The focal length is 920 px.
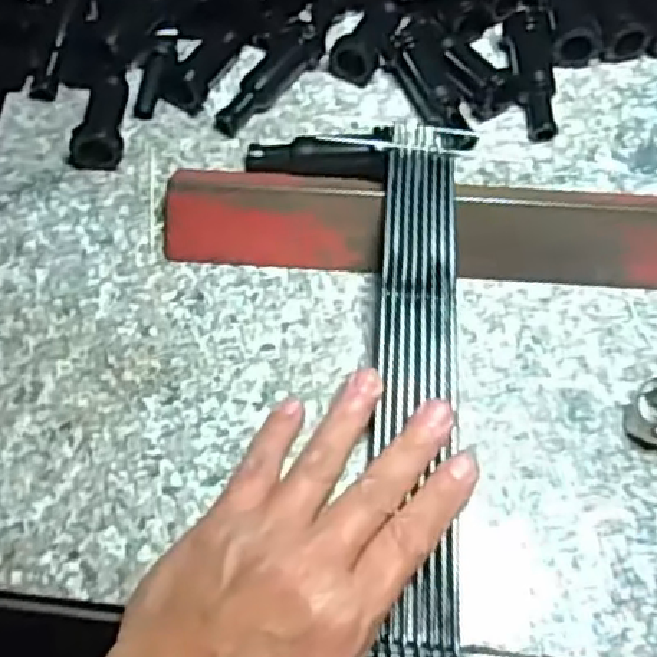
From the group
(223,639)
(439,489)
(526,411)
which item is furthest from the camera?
(526,411)

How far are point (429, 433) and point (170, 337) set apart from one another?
119 millimetres

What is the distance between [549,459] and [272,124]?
0.20m

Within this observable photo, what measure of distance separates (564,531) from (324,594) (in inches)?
4.25

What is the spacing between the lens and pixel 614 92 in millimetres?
472

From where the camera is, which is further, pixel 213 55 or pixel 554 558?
pixel 213 55

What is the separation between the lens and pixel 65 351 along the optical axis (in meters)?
0.39

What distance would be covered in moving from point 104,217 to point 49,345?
68mm

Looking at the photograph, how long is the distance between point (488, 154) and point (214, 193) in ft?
0.45

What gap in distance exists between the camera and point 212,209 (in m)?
0.40

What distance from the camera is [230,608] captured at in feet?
1.03

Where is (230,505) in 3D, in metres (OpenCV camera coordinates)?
(-0.036, 0.065, 0.341)

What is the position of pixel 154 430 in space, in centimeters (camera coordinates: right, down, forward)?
(-7.1, 4.2, 37.5)

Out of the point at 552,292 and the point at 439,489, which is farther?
the point at 552,292

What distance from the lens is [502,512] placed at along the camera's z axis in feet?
1.22

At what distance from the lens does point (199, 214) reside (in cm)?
40.1

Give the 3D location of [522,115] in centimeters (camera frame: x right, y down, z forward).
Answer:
(9.5, -10.5, 45.7)

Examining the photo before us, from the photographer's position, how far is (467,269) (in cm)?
47.6

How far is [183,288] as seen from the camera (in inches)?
15.97

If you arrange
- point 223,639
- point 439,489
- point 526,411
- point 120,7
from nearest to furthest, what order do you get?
point 223,639
point 439,489
point 526,411
point 120,7

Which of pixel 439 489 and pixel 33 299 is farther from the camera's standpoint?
pixel 33 299

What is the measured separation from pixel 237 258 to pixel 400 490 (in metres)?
0.13

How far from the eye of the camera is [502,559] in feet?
1.18
